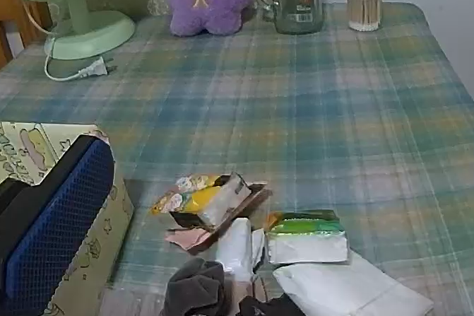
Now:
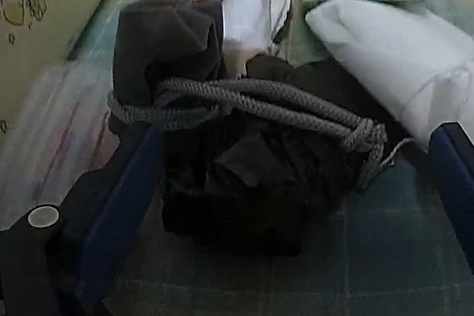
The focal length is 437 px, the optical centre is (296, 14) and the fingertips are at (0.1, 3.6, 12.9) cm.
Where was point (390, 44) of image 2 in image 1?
[319, 296]
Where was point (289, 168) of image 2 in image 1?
out of view
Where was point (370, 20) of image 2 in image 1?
[309, 281]
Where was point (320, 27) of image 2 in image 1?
[281, 281]
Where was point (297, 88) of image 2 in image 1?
out of view
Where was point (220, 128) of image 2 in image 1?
out of view
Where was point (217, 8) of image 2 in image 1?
[220, 269]
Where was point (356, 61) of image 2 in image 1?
[299, 303]
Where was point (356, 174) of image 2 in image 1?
out of view
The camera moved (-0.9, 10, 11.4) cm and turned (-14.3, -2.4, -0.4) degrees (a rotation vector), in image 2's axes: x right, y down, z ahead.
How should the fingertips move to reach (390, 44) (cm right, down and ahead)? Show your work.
In image 1: (319, 296)
Lens distortion: too large to triangulate
Depth ≈ 14.3 cm
Right of the camera = (x - centre x) * depth / focal length = (390 - 296) * 14.3 / 437 = 3.1 cm
Down from the camera = (y - centre y) * depth / focal length = (44 - 14) * 14.3 / 437 = 1.0 cm
Offset = (right, down, depth) - fingertips = (3.1, 1.0, 14.3) - (0.1, 3.6, 12.9) = (3.0, -2.6, 1.4) cm
Would closing now pinch that exact spot? no
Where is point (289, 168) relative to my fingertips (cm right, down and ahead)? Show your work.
In image 1: out of view, so can't triangulate
Depth ≈ 11.8 cm
Right of the camera = (x - centre x) * depth / focal length = (289 - 296) * 11.8 / 437 = -0.2 cm
Down from the camera = (y - centre y) * depth / focal length = (168 - 14) * 11.8 / 437 = 4.2 cm
Offset = (right, down, depth) - fingertips = (-0.2, 4.2, 11.8) - (0.1, 3.6, 12.9) = (-0.3, 0.6, -1.1) cm
Would closing now pinch that exact spot? yes
